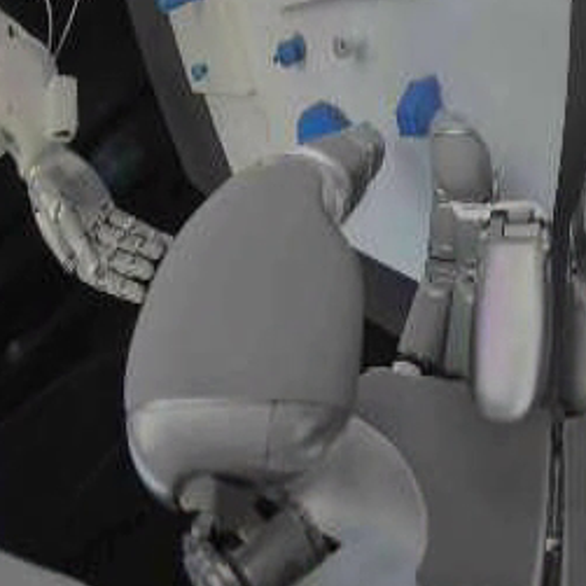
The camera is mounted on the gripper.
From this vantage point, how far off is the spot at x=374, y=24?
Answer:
Depth: 12.4 cm.
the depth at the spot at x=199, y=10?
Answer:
23.7 cm or so.
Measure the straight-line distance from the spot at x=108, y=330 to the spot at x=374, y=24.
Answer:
Best guess: 114.2 cm.
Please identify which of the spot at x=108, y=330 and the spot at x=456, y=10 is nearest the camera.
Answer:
The spot at x=456, y=10, it seems.
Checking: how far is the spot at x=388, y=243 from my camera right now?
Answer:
That's 22.0 cm.
